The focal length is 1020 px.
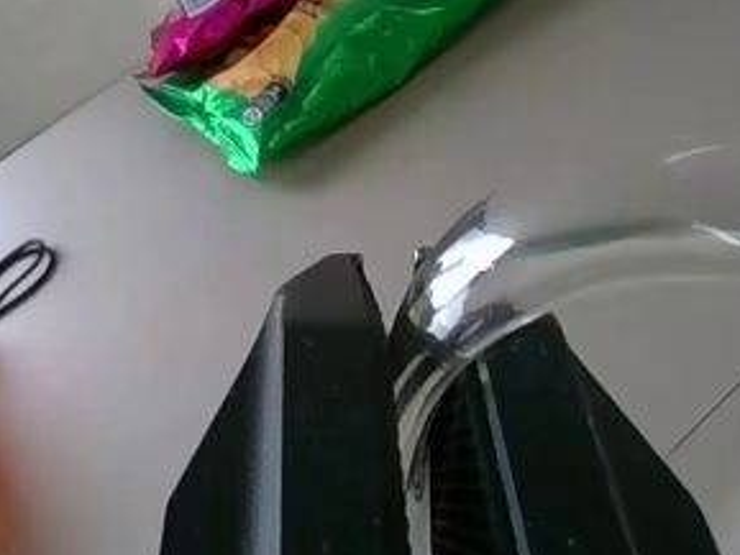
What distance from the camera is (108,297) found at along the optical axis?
0.378 m

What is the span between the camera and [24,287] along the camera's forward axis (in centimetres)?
40.8

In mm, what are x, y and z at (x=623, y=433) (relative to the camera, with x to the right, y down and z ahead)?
(17, 11, 73)

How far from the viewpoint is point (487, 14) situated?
419mm

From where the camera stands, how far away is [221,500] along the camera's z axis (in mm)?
67

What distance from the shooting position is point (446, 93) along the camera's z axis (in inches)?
15.20

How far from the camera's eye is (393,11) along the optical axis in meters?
0.393

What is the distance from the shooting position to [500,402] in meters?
0.072

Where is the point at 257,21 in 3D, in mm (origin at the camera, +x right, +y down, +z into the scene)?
(-51, -115, 448)

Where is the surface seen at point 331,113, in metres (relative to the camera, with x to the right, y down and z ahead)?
(-0.015, -0.063, 0.389)

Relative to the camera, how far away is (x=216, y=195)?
0.400m

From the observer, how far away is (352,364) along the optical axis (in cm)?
7.3
